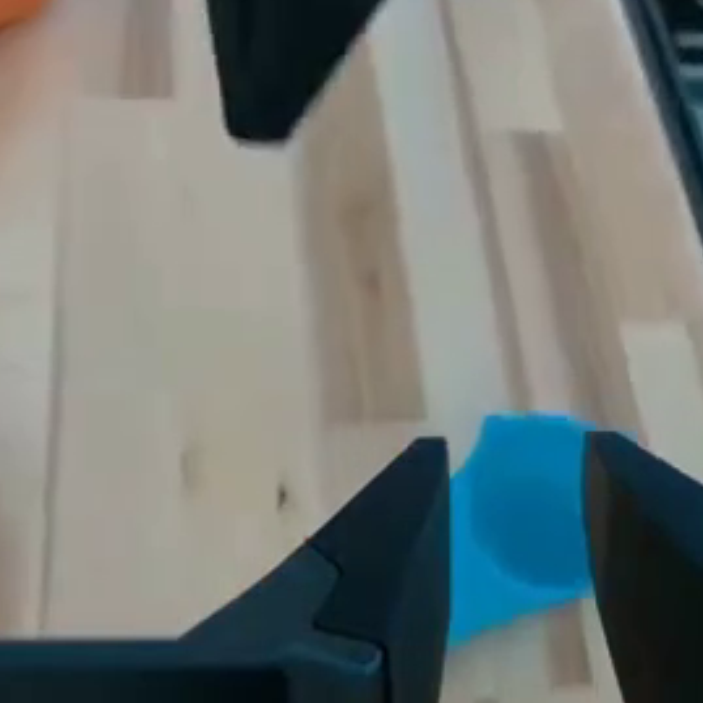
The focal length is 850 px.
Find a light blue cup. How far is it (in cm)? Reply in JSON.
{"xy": [518, 523], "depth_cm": 28.7}
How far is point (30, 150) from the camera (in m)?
0.342
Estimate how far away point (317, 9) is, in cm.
19.1
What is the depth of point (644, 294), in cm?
38.2
